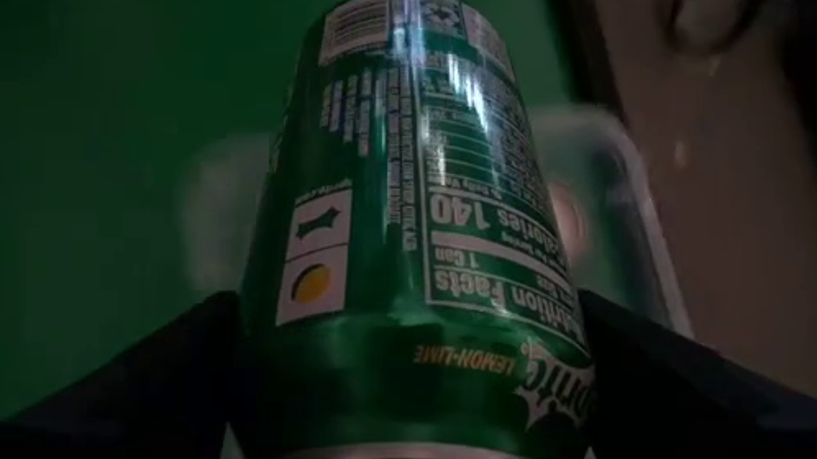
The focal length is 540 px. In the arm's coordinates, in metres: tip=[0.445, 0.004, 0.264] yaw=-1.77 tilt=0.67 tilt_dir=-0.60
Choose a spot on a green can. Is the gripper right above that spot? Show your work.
Green can: pixel (409, 251)
Where the gripper would land: (389, 311)
Gap right in the image ≈ -0.009 m (as if seen from straight overhead; perspective puts the point's pixel right of the landing spot)
Gap up in the image ≈ 0.006 m
Image right, in the arm's axes = (cos(yaw), sin(yaw)) = (cos(-1.77), sin(-1.77)) = (-0.198, -0.980)
Image up, in the arm's axes = (-sin(yaw), cos(yaw)) = (0.980, -0.198)
Move = gap right × image right + gap up × image up = -0.009 × (-0.198, -0.980) + 0.006 × (0.980, -0.198) = (0.008, 0.008) m
New position = tip + move = (0.445, 0.004) + (0.008, 0.008) = (0.453, 0.012) m
Length of the move = √(0.008² + 0.008²) = 0.011 m
Lined up (within 0.02 m)? 0.011 < 0.02, so yes
